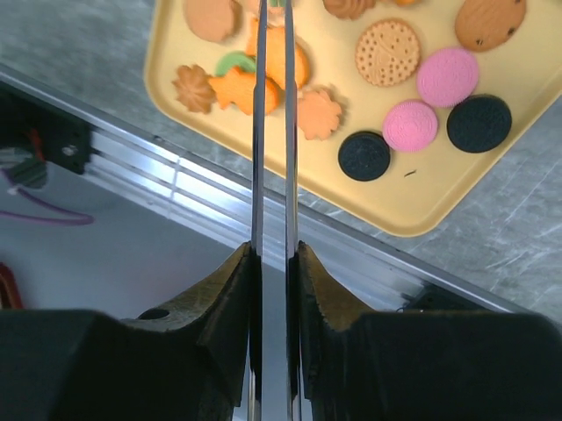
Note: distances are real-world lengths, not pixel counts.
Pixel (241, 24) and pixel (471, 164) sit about 0.228 m from each other.
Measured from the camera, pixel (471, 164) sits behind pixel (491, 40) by 0.055 m.
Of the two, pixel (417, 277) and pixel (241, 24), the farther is pixel (417, 277).
